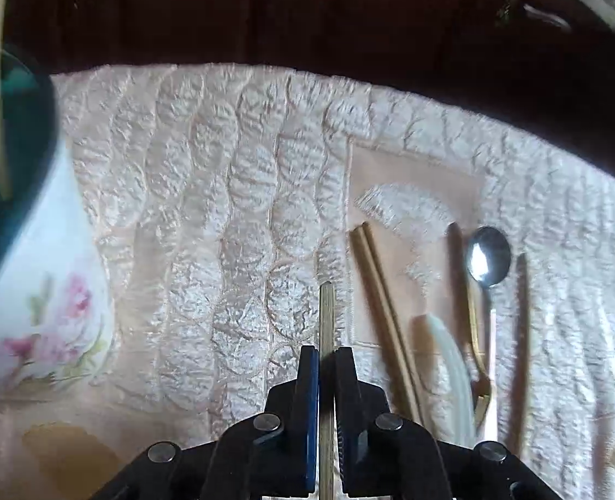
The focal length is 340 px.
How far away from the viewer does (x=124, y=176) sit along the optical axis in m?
0.19

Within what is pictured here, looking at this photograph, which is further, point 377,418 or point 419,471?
point 377,418

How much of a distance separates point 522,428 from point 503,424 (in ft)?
0.06

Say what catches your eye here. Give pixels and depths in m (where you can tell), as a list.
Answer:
- gold fork (473, 326): 0.188 m
- floral holder (28, 304)
- single chopstick (326, 315)
- tabletop (219, 228): 0.196 m
- white spoon (457, 375): 0.167 m
- steel spoon (489, 255): 0.212 m

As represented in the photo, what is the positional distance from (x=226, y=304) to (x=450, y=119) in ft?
0.65

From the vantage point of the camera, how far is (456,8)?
0.50 meters

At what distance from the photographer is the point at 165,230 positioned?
0.621ft

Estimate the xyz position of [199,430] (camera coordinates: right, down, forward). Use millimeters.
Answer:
(-53, 84, 138)

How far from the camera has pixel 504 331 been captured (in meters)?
0.19

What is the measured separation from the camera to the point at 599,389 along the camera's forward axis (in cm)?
17.6

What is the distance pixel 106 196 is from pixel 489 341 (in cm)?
26.1

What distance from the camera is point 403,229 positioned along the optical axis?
0.21 meters

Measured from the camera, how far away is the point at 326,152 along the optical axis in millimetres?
211

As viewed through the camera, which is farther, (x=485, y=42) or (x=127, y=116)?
(x=485, y=42)

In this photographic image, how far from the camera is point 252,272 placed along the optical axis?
0.19m

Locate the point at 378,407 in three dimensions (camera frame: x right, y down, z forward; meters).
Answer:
(0.020, 0.045, 0.087)

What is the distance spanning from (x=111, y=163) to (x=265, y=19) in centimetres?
50.9

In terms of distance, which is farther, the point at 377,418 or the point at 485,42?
the point at 485,42
